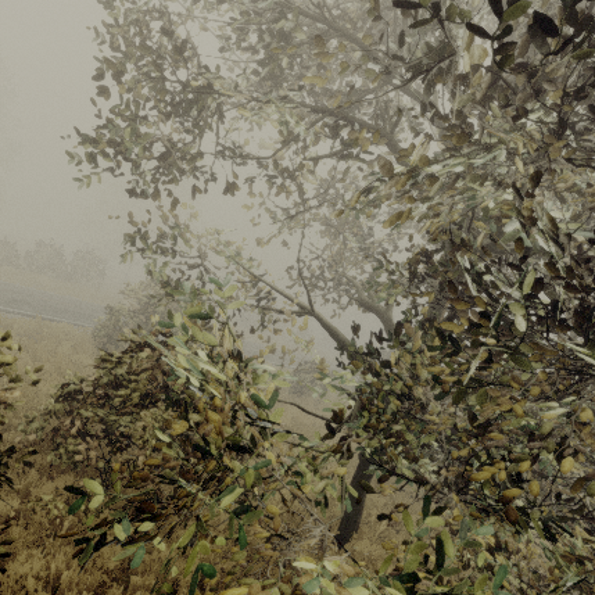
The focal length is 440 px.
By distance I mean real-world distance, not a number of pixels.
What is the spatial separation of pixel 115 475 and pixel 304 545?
13.8 feet

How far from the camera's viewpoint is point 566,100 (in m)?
4.47

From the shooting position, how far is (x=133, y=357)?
641cm

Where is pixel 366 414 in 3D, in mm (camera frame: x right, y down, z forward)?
(645, 1124, 4210)

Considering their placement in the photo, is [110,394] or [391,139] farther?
[391,139]

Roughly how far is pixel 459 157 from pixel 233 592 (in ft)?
11.7

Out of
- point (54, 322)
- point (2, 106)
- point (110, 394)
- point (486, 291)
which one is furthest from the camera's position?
point (2, 106)

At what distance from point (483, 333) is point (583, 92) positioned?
61.4 inches

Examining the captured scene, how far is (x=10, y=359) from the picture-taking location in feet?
11.8

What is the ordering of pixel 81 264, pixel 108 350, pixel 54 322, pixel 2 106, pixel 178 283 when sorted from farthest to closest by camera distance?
pixel 2 106
pixel 81 264
pixel 54 322
pixel 108 350
pixel 178 283

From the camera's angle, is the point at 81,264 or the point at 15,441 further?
the point at 81,264

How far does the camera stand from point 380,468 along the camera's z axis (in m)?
4.60

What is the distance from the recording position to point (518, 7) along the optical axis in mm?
2167

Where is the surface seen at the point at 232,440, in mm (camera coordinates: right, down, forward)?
(-503, 1100, 3275)

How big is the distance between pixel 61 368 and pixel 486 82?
11.1 meters

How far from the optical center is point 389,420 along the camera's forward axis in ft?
14.0

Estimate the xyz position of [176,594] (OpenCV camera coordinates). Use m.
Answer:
(-1.47, 3.63, 5.03)

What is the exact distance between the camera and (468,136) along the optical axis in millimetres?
3710

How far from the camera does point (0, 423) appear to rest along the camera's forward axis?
3.83 m

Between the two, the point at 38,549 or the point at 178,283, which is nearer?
the point at 38,549

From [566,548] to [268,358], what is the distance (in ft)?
83.7

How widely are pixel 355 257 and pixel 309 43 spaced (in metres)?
4.80

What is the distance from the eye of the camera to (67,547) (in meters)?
5.03
